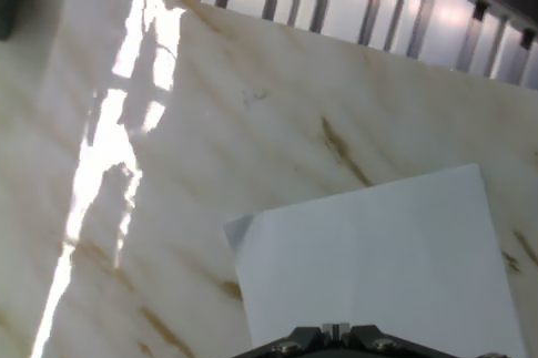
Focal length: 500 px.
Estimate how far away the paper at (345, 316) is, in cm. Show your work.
True span ≈ 20.8 cm
Opposite edges: (252, 338), (506, 280)
Span in the image = √((506 − 252)² + (338 − 280)²) = 261 px
Depth = focal length × true span ÷ span in the image = 500 × 20.8 ÷ 261 = 39.8 cm
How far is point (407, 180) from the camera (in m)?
0.392
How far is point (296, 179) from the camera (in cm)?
40.2
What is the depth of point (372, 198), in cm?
39.6
